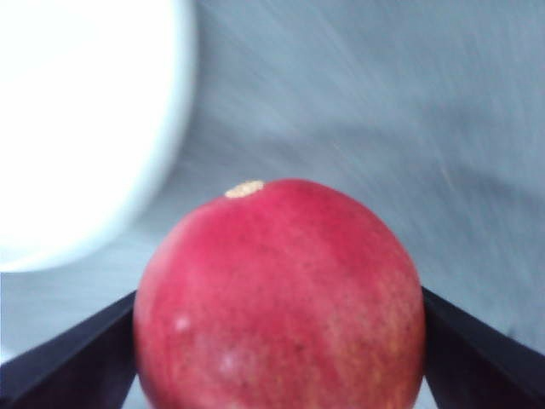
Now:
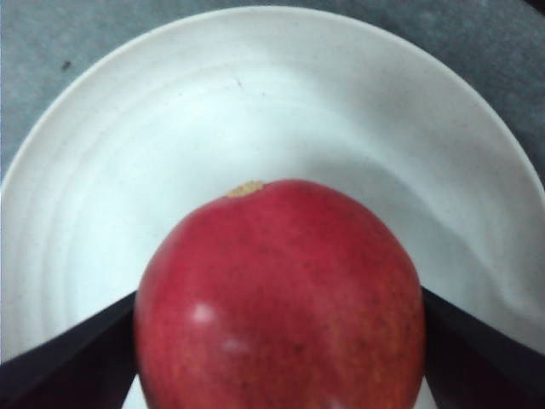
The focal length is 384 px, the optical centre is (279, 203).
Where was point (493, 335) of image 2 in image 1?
on the gripper
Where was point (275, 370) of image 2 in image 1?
moved
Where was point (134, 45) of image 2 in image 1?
out of view
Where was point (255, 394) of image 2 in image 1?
moved
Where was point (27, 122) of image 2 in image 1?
out of view
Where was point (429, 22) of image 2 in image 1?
out of view
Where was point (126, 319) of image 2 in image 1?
on the gripper
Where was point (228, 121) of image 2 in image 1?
out of view
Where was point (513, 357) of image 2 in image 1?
on the gripper
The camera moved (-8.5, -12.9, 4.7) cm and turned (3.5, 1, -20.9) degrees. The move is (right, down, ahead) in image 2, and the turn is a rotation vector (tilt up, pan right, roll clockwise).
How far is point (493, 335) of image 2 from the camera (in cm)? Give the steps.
In image 1: it moves with the camera, so can't triangulate
Depth by eye ≈ 9.0 cm
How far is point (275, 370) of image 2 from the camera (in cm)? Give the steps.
In image 1: it moved, so can't triangulate
Depth by eye ≈ 7.4 cm
